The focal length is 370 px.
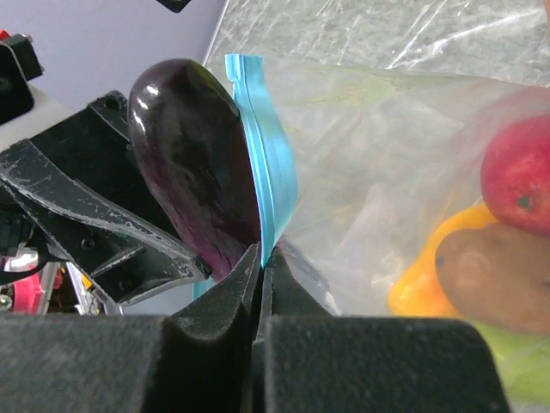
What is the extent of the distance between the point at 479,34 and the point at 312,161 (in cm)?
18.4

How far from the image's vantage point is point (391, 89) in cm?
35.9

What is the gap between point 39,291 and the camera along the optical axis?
4.150ft

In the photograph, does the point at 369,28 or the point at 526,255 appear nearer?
the point at 526,255

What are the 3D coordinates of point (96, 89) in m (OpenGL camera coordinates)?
(-0.307, 0.202, -0.641)

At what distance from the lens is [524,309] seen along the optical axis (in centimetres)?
21.6

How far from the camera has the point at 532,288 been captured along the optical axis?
216 mm

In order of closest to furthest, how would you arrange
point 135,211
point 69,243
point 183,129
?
1. point 183,129
2. point 69,243
3. point 135,211

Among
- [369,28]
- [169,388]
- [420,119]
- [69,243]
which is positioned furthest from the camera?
[369,28]

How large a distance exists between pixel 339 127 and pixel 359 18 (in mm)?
141

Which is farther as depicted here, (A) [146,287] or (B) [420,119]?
(B) [420,119]

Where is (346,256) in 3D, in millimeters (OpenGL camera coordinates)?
(67, -47, -347)

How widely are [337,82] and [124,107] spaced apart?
25.3 cm

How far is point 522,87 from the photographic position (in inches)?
11.31

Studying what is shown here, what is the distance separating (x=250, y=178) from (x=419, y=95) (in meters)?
0.259

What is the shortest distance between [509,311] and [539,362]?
3.7 cm

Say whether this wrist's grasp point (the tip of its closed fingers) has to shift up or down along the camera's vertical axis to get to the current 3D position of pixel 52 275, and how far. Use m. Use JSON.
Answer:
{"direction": "down", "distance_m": 0.215}

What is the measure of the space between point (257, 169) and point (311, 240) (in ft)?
0.773

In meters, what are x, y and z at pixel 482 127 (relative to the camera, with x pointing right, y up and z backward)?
(0.170, 0.064, -0.301)

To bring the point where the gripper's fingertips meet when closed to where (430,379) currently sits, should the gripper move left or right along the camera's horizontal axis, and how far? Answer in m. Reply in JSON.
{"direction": "right", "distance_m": 0.016}

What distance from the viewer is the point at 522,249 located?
222 mm

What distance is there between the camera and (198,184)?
13.8 centimetres

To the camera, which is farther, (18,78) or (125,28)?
(125,28)

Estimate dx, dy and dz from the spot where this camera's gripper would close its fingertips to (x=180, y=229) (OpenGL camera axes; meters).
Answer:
(-0.035, 0.009, -0.005)

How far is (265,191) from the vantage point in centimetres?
13.1

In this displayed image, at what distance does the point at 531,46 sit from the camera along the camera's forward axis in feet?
0.953

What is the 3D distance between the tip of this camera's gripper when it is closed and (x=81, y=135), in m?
0.136
